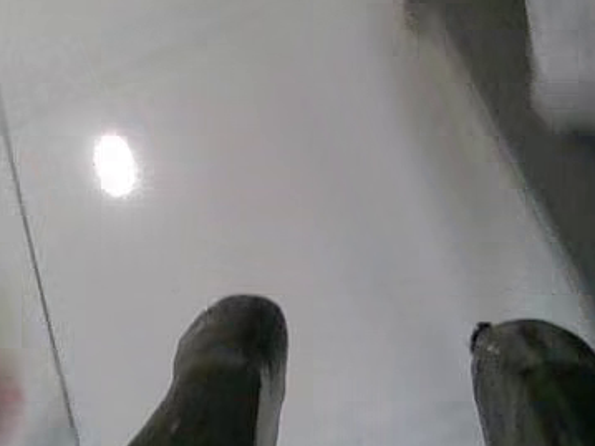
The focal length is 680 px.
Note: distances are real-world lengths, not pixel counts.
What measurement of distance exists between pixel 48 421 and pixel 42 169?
32.8cm

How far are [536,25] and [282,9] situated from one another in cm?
54.3

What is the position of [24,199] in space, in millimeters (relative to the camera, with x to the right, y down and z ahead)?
(-357, -29, 893)

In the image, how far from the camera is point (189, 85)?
2.906ft

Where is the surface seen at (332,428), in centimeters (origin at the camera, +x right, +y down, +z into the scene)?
(3.6, 21.4, 68.7)

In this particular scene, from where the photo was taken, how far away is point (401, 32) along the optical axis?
846mm

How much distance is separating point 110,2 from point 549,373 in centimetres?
97.3

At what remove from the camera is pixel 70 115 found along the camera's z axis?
0.917 meters

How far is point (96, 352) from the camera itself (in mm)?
807

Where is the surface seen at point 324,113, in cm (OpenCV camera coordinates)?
(3.3, -13.4, 83.8)

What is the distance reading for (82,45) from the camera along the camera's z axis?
943 mm

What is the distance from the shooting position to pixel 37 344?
32.82 inches

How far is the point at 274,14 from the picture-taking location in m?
0.886

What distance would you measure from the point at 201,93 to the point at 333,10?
0.199m

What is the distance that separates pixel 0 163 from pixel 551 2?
772mm

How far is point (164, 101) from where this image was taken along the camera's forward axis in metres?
0.887

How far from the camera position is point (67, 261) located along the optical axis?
855 millimetres

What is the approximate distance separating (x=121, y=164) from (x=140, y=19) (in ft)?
0.682
